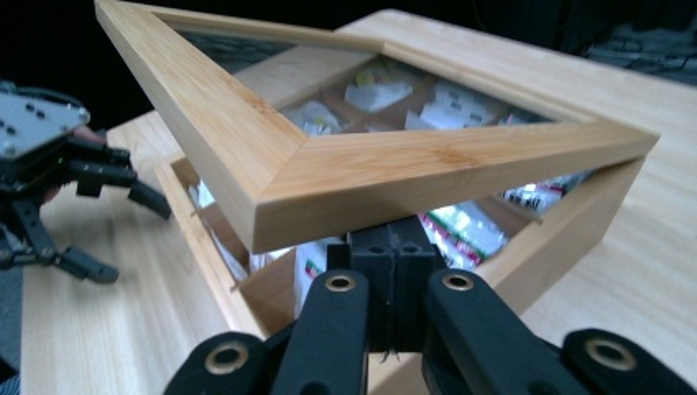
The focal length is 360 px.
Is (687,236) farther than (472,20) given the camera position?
No

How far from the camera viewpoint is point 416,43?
1.704 ft

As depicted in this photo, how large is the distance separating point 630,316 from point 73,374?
35.7 cm

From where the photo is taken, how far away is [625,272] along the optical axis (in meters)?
0.228

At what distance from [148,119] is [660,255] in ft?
1.853

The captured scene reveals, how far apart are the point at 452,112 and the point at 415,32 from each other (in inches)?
13.08

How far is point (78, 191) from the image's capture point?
0.305 m

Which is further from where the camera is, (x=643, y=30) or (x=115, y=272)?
(x=643, y=30)

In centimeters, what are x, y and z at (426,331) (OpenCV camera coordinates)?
(1.6, 2.8, 7.4)

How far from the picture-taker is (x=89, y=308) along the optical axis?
0.277 m

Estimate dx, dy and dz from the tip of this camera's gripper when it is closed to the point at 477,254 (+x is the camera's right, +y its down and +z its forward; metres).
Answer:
(0.052, 0.020, 0.054)

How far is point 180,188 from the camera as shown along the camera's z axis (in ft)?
0.798

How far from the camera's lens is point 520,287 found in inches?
7.20

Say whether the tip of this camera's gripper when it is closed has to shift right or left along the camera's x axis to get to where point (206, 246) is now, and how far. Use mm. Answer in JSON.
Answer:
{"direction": "left", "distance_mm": 89}

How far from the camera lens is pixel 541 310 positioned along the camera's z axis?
0.722 ft

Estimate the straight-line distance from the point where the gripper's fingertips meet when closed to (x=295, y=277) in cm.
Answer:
9.5

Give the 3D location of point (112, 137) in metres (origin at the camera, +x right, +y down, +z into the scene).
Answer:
(-0.314, -0.080, 0.474)

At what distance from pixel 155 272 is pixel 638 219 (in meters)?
0.370

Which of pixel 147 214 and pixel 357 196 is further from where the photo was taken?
pixel 147 214

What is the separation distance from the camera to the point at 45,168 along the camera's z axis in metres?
0.270

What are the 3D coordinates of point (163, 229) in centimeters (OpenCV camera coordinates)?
(-16.9, 3.0, 32.6)

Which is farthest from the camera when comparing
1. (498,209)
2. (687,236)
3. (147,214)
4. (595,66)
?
(595,66)

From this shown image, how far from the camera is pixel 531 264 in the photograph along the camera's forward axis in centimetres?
17.2

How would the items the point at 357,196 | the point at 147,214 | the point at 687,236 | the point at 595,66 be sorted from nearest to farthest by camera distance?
1. the point at 357,196
2. the point at 687,236
3. the point at 147,214
4. the point at 595,66

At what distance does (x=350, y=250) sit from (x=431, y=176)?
27mm

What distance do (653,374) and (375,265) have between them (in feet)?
0.152

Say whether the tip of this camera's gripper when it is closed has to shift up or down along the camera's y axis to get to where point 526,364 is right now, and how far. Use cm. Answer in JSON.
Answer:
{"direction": "down", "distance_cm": 1.7}
